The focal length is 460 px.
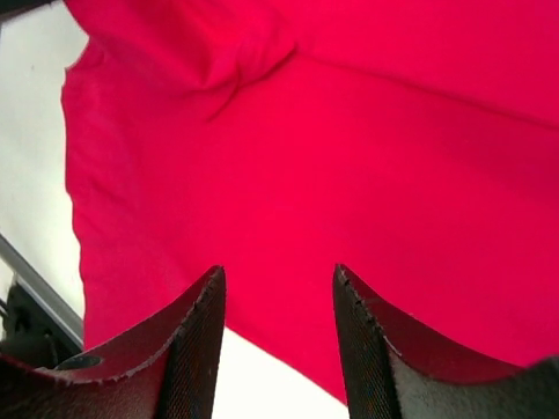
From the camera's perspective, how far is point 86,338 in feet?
1.718

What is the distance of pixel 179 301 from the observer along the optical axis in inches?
4.40

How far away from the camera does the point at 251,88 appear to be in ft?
1.203

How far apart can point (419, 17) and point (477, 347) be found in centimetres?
22.0

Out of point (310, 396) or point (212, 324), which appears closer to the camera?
point (212, 324)

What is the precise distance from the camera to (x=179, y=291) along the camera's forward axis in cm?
43.2

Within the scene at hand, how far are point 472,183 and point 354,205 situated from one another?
8.3 centimetres

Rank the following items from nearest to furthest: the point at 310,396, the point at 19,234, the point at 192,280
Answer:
the point at 310,396 < the point at 192,280 < the point at 19,234

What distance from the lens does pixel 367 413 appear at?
0.299 feet

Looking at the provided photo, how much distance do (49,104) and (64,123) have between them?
0.042 meters

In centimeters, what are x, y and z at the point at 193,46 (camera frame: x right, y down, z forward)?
(-7.1, -13.5, 37.8)

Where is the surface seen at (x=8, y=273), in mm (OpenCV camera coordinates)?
(-357, 85, 599)

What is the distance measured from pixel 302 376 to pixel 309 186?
0.517ft

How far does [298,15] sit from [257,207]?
15.2cm

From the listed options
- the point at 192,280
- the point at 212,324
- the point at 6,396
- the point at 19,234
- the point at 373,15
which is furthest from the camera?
the point at 19,234

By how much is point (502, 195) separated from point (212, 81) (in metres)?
0.235

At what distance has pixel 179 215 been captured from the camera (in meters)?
0.430

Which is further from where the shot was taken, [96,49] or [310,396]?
[96,49]

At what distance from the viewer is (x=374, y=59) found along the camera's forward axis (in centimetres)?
31.0

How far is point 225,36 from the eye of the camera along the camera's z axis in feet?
1.193

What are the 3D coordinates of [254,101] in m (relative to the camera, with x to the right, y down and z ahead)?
(-0.021, -0.087, 0.367)

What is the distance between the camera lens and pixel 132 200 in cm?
46.5

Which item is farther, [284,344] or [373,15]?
[284,344]
